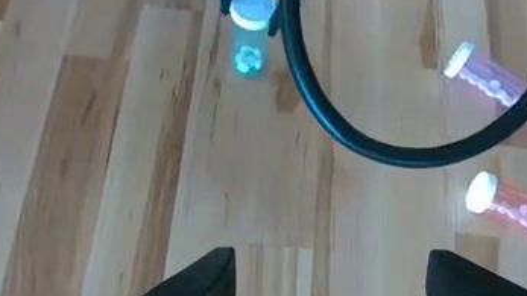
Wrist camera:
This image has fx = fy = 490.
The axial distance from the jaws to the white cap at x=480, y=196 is 210 mm.
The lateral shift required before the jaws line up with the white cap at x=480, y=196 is 112 mm to the right.
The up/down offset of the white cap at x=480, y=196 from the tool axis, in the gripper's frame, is 62 mm down.
